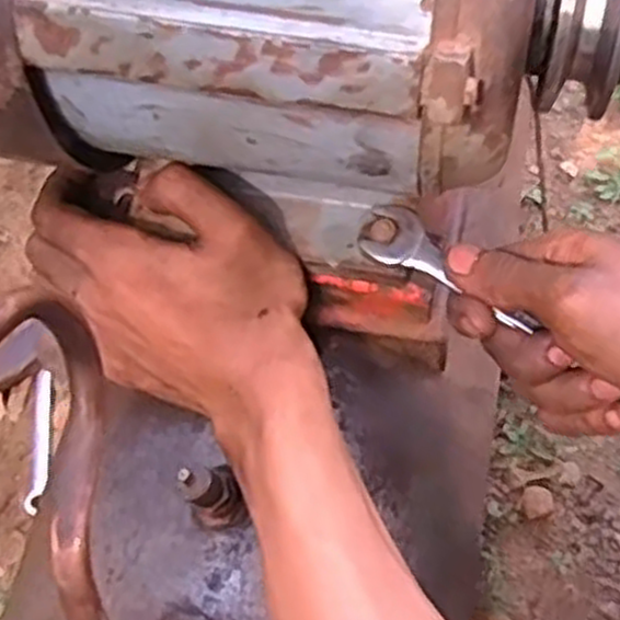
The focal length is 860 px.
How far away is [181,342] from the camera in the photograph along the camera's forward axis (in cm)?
36.3

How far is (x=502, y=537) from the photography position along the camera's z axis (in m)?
0.65

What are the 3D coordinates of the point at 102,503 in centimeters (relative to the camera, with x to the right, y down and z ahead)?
(-9.2, 8.7, 40.8)

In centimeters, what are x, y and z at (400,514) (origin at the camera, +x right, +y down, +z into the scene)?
(4.3, 9.6, 40.8)

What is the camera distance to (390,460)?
41.4 cm

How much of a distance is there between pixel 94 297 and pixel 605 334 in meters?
0.21

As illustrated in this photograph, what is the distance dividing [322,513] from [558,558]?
1.293ft

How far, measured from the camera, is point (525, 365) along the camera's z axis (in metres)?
0.33

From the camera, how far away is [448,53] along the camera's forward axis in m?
0.25

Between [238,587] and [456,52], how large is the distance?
0.805 feet

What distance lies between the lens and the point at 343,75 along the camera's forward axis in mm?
256

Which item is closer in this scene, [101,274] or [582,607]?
[101,274]

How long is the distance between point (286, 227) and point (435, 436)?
0.452ft

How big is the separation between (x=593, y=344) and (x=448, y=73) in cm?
11.5

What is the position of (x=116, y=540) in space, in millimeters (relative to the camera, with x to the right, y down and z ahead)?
(-83, 101, 395)

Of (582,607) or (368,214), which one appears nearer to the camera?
(368,214)

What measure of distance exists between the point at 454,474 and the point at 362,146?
0.22 meters

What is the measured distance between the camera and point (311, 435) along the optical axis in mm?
335

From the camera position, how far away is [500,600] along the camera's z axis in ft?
2.08

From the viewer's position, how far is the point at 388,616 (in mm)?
287
